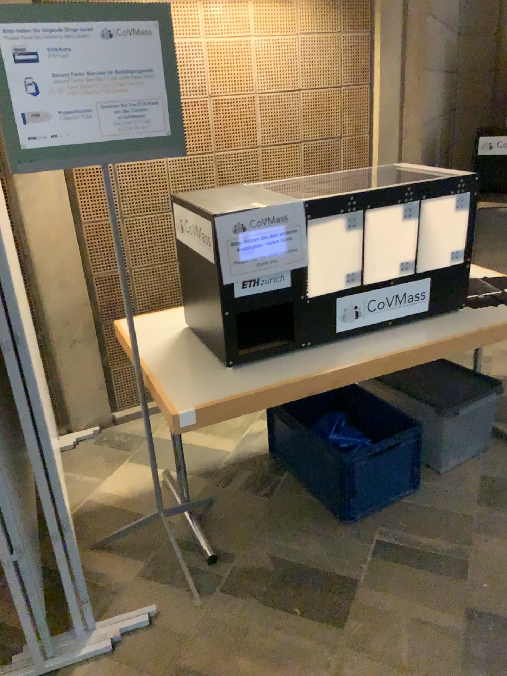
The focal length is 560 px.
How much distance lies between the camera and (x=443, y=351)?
2.05 meters

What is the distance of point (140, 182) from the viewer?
270cm

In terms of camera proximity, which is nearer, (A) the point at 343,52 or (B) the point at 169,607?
(B) the point at 169,607

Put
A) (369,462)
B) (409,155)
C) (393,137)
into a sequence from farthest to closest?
(409,155) → (393,137) → (369,462)

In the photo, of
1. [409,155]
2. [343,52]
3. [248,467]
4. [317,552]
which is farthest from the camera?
[409,155]

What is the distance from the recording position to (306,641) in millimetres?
1733

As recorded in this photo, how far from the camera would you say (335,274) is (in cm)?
192

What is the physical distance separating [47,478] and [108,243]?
142 centimetres

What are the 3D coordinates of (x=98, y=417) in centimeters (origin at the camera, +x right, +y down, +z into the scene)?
(-82, 46, 299)

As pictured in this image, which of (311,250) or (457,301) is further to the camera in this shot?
(457,301)

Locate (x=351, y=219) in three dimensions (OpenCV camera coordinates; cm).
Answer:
(33, -37, 186)

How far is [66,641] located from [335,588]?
878 mm

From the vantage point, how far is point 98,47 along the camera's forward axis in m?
1.50

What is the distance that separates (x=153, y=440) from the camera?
255cm

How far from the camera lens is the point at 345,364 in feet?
6.13

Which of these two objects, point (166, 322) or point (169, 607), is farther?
point (166, 322)

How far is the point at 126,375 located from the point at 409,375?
1.47 meters

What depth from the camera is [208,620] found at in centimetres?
183

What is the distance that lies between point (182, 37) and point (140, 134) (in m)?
1.18

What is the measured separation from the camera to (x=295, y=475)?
96.2 inches

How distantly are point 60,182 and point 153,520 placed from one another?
58.8 inches

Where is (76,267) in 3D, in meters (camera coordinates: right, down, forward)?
(-0.83, -0.30, 2.65)

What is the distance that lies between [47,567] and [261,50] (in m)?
2.46
